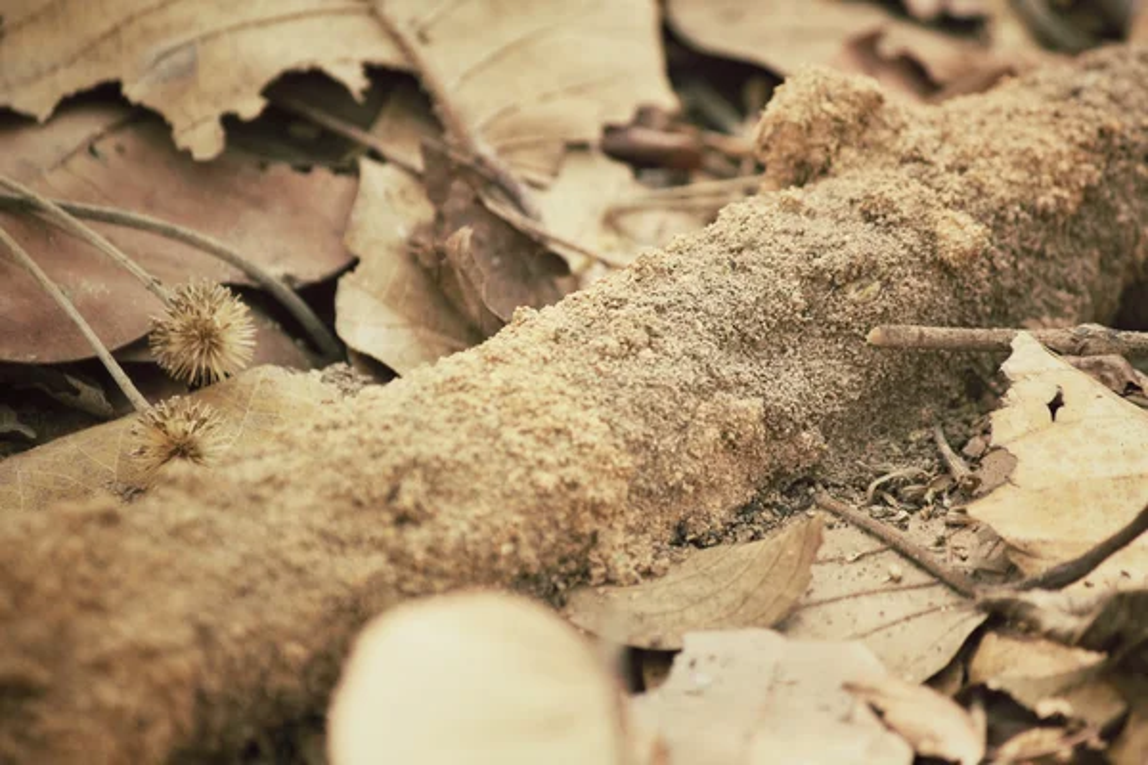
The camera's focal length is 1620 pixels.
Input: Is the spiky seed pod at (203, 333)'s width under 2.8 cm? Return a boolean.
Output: true
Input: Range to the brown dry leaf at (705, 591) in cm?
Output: 24.9
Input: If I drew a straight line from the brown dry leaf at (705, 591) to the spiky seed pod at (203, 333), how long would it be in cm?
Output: 9.9
